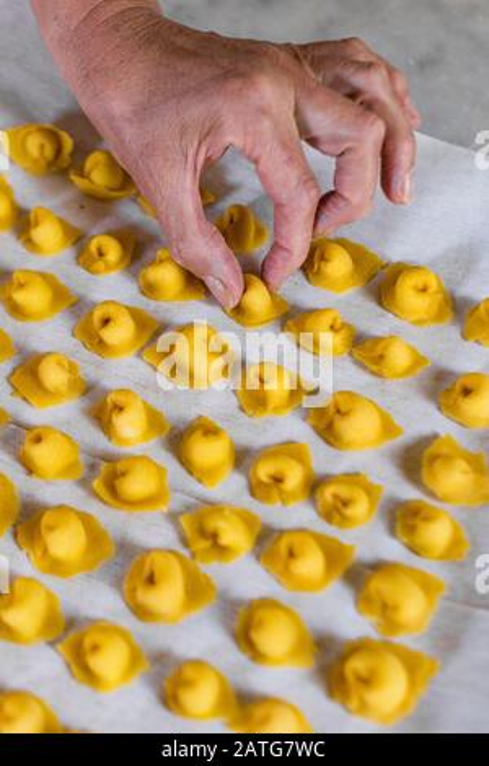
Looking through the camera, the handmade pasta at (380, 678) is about 57 cm away.
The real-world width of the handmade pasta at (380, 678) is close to 4 cm.
